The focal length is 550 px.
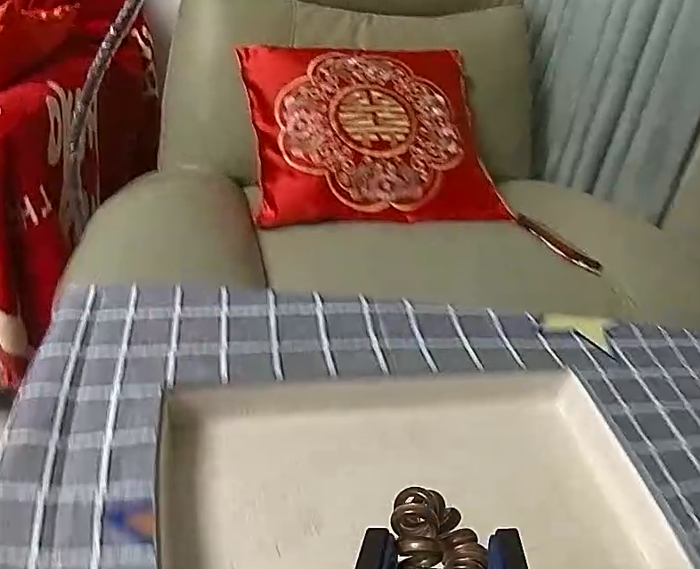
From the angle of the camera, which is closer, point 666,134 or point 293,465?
point 293,465

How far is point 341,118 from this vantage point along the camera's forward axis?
0.86 meters

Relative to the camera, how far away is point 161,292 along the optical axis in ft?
1.49

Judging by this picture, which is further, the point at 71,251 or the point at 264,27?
the point at 264,27

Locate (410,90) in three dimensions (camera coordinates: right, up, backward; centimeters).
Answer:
(9.3, 34.3, -92.1)

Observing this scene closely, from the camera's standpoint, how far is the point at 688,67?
871mm

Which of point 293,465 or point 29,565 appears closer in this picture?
point 29,565

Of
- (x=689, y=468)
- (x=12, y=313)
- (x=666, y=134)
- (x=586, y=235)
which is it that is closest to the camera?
(x=689, y=468)

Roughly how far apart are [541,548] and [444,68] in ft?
3.03

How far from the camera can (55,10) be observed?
97.8cm

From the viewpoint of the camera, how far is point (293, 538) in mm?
272

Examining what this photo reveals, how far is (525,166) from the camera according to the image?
1175mm

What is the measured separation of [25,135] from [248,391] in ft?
2.05

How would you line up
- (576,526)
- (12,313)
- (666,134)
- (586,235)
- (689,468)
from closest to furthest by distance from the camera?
(576,526), (689,468), (12,313), (586,235), (666,134)

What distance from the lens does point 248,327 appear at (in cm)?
43.3

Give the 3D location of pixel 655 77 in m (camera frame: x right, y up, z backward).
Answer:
(0.568, 0.443, -0.917)

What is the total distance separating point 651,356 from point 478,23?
89.2 cm

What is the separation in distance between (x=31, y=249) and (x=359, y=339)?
568 millimetres

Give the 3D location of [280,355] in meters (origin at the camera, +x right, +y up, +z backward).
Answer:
(-0.052, -0.052, -0.410)

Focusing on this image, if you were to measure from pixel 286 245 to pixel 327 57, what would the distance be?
374mm

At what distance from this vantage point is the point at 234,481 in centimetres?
30.1

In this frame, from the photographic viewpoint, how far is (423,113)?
0.91 meters

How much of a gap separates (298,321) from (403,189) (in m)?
0.46
